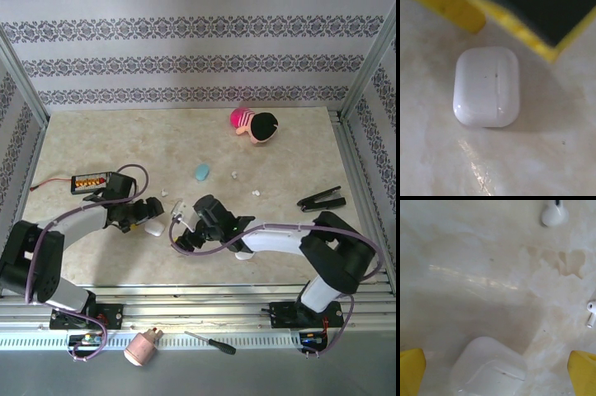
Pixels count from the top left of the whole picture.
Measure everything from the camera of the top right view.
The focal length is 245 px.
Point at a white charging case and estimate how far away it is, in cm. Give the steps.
Pixel: (486, 86)
Endpoints: (486, 47), (486, 127)
Apparent span = 127 − 47 = 80 px
Physical span ≈ 5.7 cm
Depth = focal length × physical span / apparent span = 245 × 5.7 / 80 = 17.5 cm
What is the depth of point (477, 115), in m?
0.157
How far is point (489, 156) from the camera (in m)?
0.162
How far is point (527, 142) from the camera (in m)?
0.166
